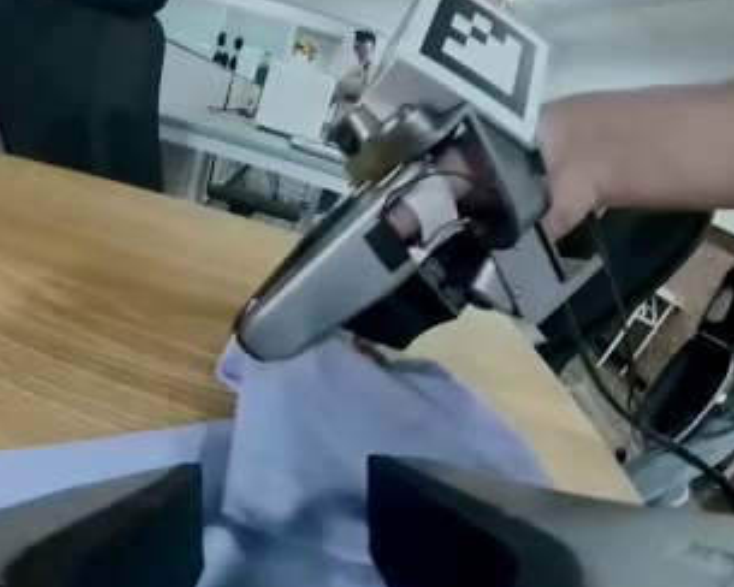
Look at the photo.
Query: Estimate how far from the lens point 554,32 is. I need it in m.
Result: approx. 4.380 m
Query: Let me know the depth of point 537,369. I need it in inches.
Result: approx. 11.7 in
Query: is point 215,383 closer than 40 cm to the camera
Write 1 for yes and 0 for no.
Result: 1
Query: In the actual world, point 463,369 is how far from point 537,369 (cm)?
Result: approx. 9.3 cm
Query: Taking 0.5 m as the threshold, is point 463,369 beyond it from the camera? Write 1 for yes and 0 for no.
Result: 0
